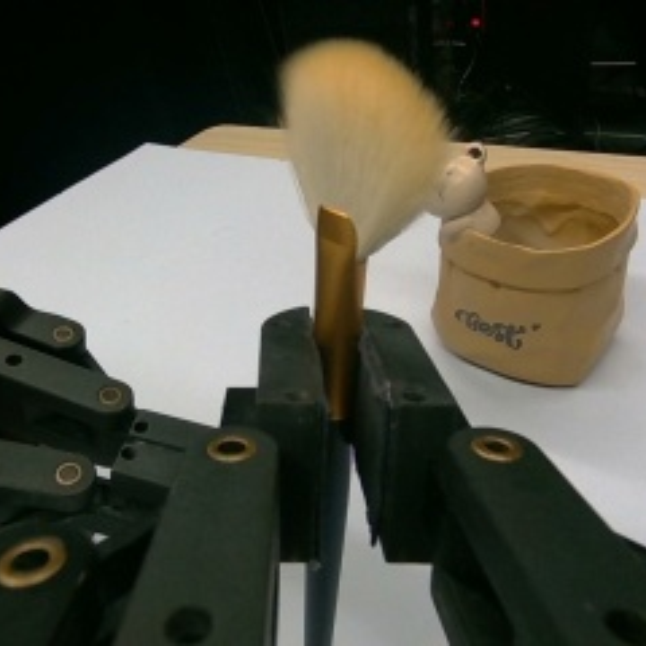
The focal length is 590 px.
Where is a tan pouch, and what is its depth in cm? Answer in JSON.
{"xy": [531, 281], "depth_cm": 22.9}
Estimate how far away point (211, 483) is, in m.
0.063
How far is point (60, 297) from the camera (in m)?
0.432
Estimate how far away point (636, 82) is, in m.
1.736
